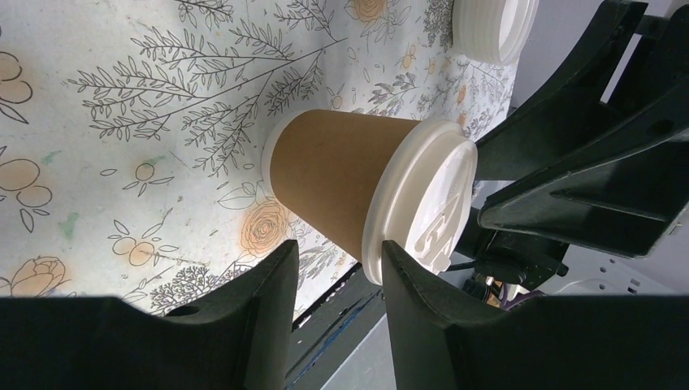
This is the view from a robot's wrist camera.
Q1. Under 10 centimeters from the camera, the spot at (223, 131)? (Y/N)
A1. N

Q2. Under 6 centimeters from the camera, the spot at (97, 72)? (Y/N)
A2. N

Q3. Under 4 centimeters from the camera, the spot at (243, 276)? (Y/N)
A3. N

Q4. Under 11 centimeters from the camera, the spot at (301, 201)? (Y/N)
A4. N

Q5. Under 19 centimeters from the camera, the spot at (419, 67)? (Y/N)
A5. N

Q6. Under 9 centimeters from the camera, the spot at (58, 198)? (Y/N)
A6. N

Q7. From the spot at (97, 72), how far is the spot at (301, 201)? Round it.
A7. 10 centimeters

